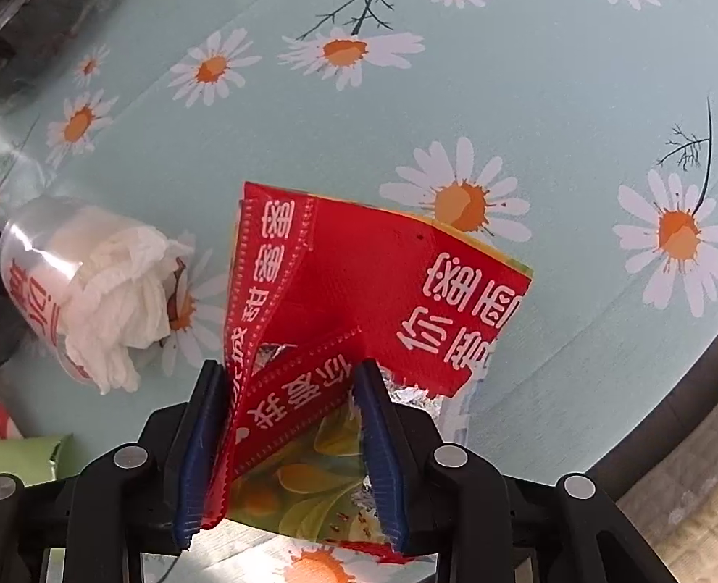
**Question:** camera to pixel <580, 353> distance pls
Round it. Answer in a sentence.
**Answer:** Pixel <580, 353> sits about 15 cm away.

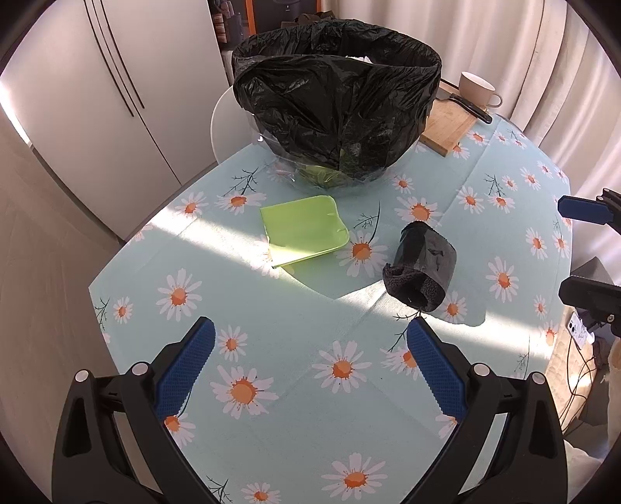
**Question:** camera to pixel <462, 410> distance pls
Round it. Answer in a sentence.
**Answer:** Pixel <462, 410> sits about 5 cm away.

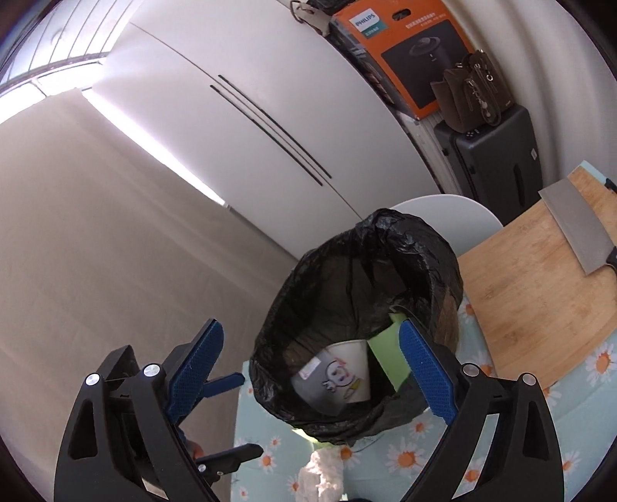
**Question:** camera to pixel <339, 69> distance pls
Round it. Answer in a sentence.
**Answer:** Pixel <339, 69> sits about 82 cm away.

